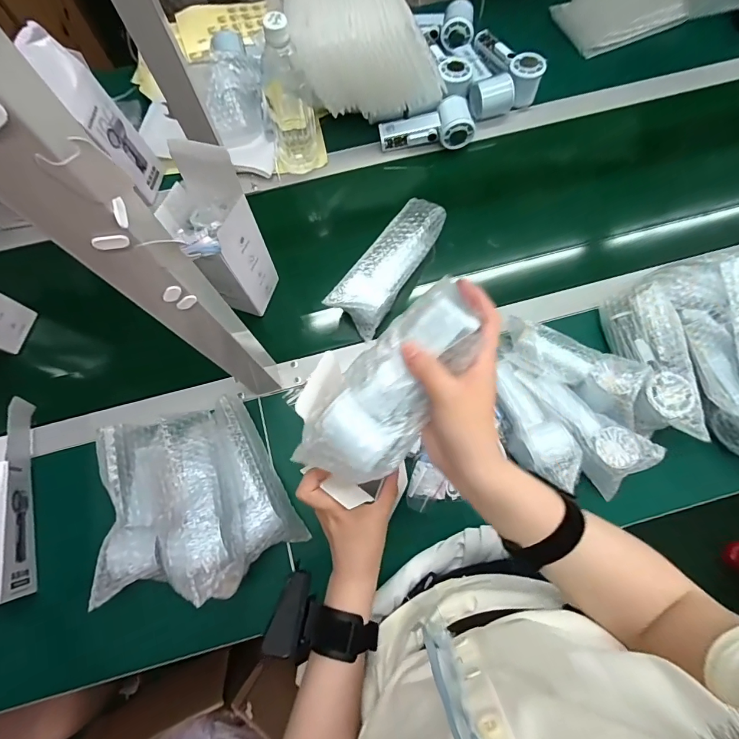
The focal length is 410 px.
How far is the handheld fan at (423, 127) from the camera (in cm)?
67.5
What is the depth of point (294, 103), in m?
0.56
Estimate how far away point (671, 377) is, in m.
0.52
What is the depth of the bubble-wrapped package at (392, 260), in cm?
59.9
